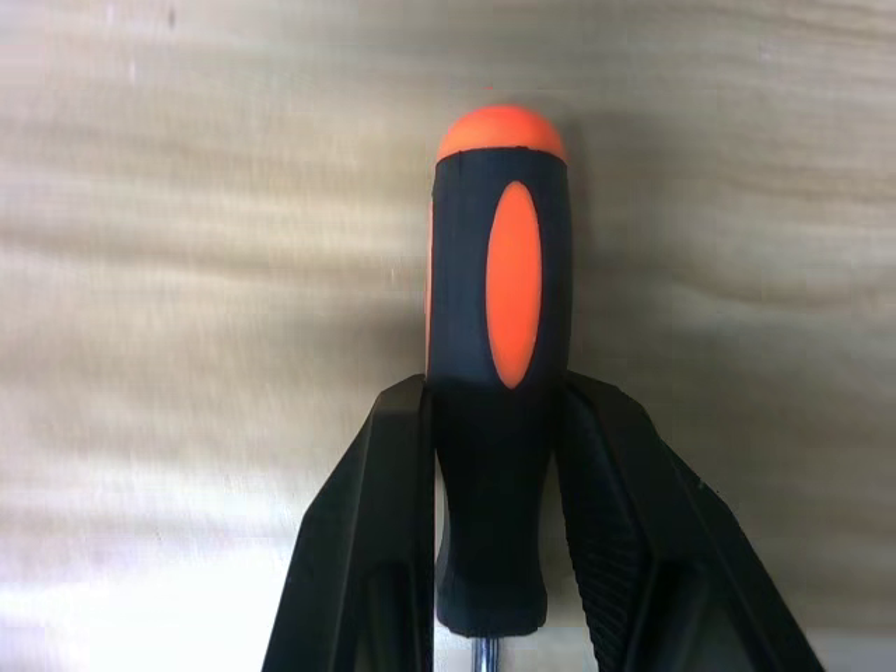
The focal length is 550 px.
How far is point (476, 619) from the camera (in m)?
0.092
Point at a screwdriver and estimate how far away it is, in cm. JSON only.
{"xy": [496, 352], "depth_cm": 8.3}
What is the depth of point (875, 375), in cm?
10.7
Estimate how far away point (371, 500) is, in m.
0.065
